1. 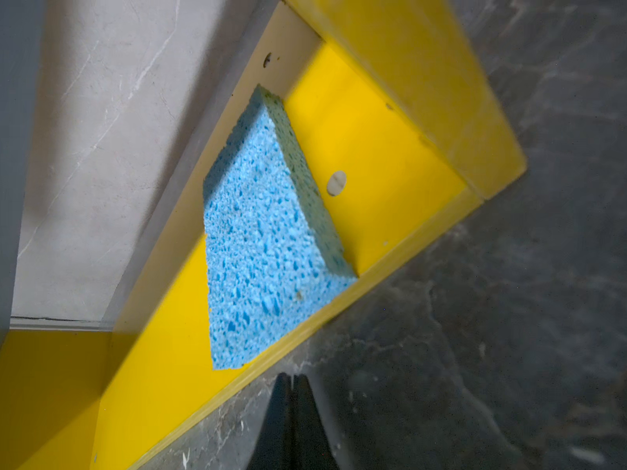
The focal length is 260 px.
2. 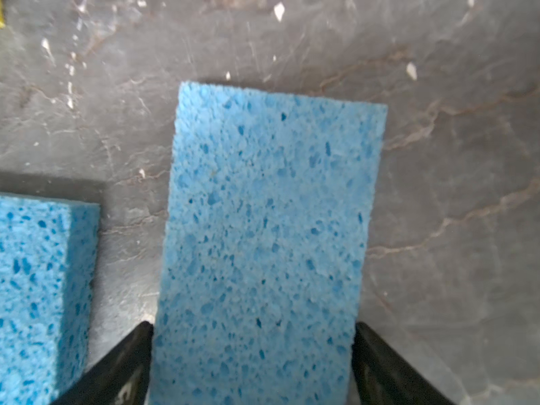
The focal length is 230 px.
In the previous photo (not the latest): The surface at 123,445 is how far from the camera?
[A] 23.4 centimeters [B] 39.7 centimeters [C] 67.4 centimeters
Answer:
A
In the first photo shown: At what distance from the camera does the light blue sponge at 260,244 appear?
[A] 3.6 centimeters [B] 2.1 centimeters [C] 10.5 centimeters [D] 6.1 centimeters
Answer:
C
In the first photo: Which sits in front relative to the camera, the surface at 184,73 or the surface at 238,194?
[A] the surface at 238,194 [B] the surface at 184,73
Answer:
A
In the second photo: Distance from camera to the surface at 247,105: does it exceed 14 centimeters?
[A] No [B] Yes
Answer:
A
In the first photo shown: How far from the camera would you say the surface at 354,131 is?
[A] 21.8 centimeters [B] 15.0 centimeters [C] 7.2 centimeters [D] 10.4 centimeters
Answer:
D
